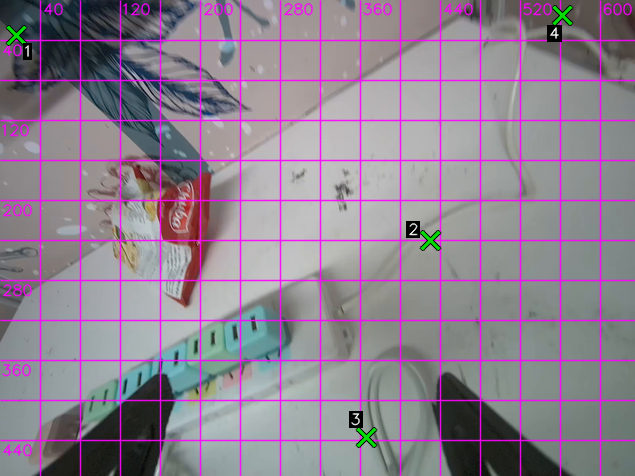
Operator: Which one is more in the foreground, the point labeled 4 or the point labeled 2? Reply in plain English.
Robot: The point labeled 2 is in front.
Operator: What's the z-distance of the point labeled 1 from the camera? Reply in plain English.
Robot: I'd say 36.4 centimeters.
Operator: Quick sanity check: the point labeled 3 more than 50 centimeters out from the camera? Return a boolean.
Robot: False
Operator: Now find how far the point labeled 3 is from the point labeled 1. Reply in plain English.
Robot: It's about 65.9 centimeters.
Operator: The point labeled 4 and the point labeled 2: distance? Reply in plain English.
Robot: My estimate is 35.3 centimeters.
